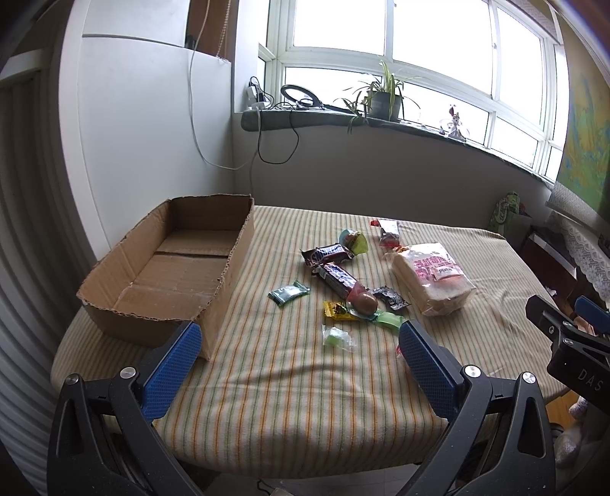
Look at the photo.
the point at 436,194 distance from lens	79 cm
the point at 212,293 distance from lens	27 cm
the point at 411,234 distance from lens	42 cm
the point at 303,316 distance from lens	25 cm
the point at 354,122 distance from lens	68 cm
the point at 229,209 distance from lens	38 cm
